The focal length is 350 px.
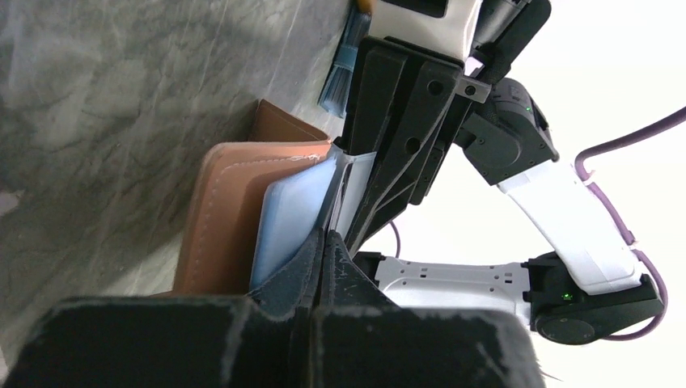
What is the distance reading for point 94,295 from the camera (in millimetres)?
124

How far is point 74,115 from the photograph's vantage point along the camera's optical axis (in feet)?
0.295

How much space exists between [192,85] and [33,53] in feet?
0.205

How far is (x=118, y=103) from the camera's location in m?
0.102

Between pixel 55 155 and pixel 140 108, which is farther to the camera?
pixel 140 108

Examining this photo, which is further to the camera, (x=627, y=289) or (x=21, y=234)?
(x=627, y=289)

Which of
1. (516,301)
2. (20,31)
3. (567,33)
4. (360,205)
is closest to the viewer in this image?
(20,31)

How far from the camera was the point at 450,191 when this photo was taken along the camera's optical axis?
28.78 inches

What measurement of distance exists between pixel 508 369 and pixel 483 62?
27.1cm

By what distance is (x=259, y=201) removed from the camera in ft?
0.369

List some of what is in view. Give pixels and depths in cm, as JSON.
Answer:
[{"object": "salmon-pink leather wallet", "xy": [223, 218], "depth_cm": 10.1}]

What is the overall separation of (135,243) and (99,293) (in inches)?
0.84

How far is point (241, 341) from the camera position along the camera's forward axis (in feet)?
0.117

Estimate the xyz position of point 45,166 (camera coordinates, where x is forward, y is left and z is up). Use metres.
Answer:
(0.087, 0.075, 0.008)

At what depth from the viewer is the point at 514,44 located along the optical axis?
244mm

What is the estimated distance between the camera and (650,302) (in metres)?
0.329

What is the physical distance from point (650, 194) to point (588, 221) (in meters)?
0.460

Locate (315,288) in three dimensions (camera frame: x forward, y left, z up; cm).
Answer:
(8.5, 0.7, -2.3)
